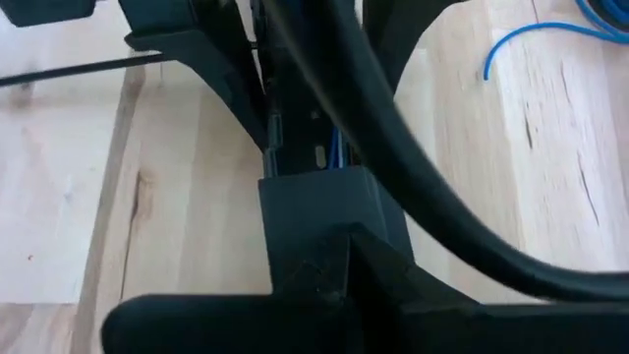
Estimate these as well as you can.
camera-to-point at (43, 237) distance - 5 in
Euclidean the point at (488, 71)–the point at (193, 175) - 6 in
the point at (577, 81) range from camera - 6 in
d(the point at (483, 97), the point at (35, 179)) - 8 in
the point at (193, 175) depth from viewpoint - 6 in
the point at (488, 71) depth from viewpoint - 6 in
